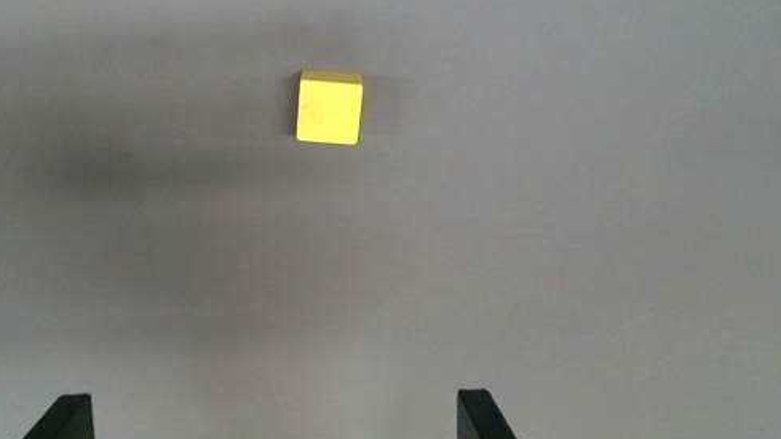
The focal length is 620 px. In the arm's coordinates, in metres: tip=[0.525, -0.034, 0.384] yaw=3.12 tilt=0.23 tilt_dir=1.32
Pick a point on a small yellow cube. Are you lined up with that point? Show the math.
Small yellow cube: at (329, 94)
Where the gripper would land: (320, 110)
Offset right in the picture ≈ 0.007 m
Offset up in the picture ≈ 0.012 m
Picture right, in the arm's axes = (cos(yaw), sin(yaw)) = (cos(3.12), sin(3.12)) = (-1.000, 0.022)
Picture up, in the arm's axes = (-sin(yaw), cos(yaw)) = (-0.022, -1.000)
Move = offset right × picture right + offset up × picture up = 0.007 × (-1.000, 0.022) + 0.012 × (-0.022, -1.000) = (-0.007, -0.012) m
Target = tip + move = (0.525, -0.034) + (-0.007, -0.012) = (0.518, -0.046) m
Distance to move = √((-0.007)² + (-0.012)²) = 0.014 m
Lined up (within 0.02 m)? 0.014 < 0.02, so yes
